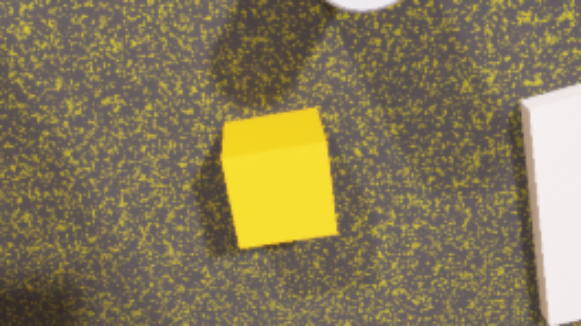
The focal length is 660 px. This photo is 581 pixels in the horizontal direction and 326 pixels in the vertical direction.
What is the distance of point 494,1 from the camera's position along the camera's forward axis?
225 mm

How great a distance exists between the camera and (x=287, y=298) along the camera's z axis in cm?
26.6

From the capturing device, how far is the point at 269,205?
8.35 inches

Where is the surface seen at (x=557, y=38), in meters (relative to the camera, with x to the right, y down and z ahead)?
(0.086, -0.039, 0.232)

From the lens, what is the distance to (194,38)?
223 millimetres

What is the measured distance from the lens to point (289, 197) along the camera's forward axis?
0.211m

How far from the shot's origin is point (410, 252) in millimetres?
260

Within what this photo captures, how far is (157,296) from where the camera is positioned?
0.858 ft

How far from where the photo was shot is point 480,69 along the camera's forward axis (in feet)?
0.767

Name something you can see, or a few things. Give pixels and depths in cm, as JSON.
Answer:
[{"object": "cube", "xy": [278, 177], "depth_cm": 20.8}]
